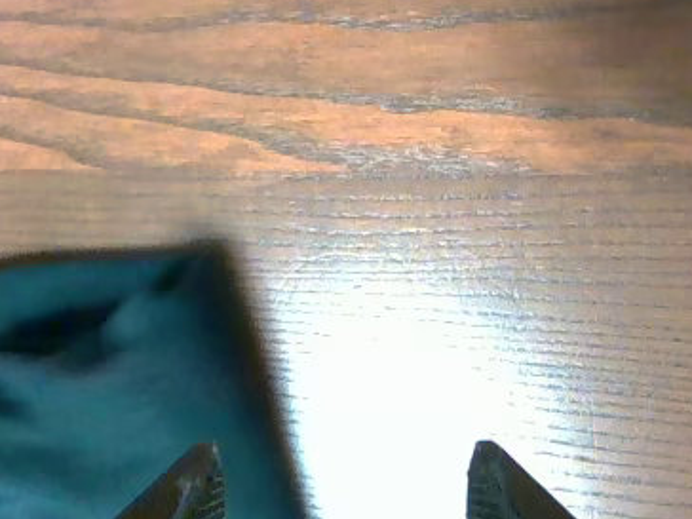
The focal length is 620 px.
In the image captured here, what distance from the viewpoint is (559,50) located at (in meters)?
0.185

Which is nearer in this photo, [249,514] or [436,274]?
[436,274]

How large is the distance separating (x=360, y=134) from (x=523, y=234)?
63 millimetres

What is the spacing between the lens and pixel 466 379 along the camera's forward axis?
0.207 metres

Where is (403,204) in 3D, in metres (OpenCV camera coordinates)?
(0.019, -0.018, 0.206)

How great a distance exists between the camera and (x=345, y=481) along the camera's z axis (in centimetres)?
22.7

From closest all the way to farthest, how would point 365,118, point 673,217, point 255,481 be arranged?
1. point 673,217
2. point 365,118
3. point 255,481

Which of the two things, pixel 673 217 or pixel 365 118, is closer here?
pixel 673 217

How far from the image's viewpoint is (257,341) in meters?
0.230

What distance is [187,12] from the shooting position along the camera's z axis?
22.0cm

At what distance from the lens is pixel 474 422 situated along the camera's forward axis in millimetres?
209

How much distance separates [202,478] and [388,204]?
0.140m

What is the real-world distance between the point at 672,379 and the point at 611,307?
0.028m

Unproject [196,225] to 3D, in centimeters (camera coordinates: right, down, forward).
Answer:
(-5.6, -1.3, 23.0)

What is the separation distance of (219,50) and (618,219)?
0.475 feet

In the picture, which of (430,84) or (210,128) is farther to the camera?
(210,128)

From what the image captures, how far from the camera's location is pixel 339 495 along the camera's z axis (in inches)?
8.99

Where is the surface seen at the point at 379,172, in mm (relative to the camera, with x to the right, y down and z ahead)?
(11, -29, 207)

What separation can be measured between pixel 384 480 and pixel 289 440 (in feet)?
0.126

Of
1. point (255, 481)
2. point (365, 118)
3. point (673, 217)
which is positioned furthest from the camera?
point (255, 481)

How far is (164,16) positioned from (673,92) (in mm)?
171

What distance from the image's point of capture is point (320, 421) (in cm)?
22.6

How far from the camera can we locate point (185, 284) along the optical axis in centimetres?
23.5
